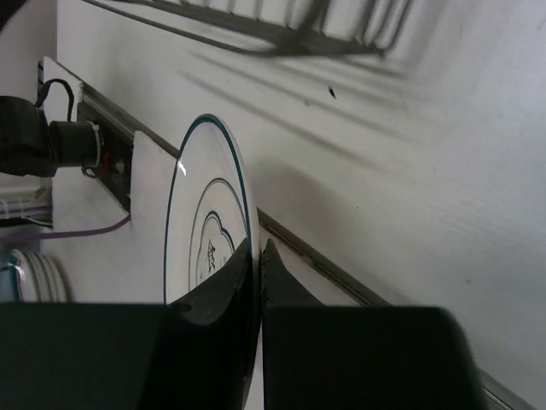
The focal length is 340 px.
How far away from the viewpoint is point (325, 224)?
0.25 meters

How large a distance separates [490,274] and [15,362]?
0.677 ft

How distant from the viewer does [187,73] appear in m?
0.35

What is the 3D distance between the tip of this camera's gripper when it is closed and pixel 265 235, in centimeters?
14.2

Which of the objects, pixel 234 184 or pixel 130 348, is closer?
pixel 130 348

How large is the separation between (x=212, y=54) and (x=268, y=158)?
122 millimetres

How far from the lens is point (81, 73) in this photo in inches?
21.64

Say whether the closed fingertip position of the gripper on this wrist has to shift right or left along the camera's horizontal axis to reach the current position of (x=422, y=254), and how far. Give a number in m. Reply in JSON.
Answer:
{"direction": "right", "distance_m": 0.097}

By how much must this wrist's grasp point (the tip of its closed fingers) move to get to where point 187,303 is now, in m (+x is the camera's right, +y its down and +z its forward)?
(-0.014, 0.006, -0.071)

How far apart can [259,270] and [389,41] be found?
171 millimetres

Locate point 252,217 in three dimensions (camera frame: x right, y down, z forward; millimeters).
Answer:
(-9, 3, 141)

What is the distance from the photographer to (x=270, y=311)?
3.5 centimetres

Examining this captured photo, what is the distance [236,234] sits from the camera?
0.18m

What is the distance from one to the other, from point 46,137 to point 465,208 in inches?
17.95

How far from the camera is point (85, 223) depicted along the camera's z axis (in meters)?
0.60

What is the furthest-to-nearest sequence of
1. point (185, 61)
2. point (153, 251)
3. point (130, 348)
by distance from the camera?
point (153, 251) > point (185, 61) > point (130, 348)

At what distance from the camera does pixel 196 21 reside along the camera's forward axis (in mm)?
325

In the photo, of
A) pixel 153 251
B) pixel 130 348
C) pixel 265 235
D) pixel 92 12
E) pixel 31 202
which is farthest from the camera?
pixel 31 202

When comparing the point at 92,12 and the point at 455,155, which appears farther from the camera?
the point at 92,12

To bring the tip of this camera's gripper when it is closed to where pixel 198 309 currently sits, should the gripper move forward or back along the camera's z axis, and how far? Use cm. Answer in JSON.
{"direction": "back", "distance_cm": 7.5}

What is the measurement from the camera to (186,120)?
0.35m

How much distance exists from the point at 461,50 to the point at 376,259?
0.13m

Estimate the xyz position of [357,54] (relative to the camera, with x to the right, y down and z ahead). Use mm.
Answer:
(55, -102, 216)

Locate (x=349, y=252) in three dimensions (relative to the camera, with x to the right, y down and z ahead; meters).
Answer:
(0.054, 0.030, 0.238)

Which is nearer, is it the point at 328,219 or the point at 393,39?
the point at 393,39

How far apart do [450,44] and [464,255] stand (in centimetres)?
11.6

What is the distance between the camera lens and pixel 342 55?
0.22 meters
